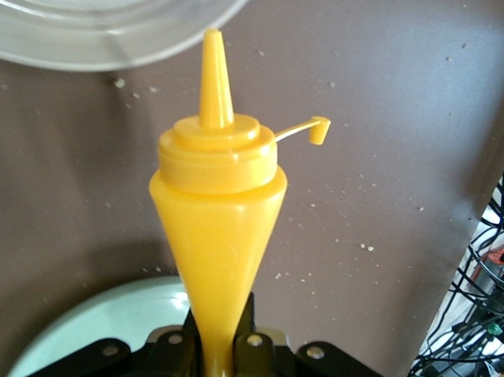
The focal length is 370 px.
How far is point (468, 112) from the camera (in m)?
0.37
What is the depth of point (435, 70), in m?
0.32
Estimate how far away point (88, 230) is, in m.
0.23
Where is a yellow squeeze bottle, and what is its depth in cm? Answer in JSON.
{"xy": [219, 184], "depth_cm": 10.9}
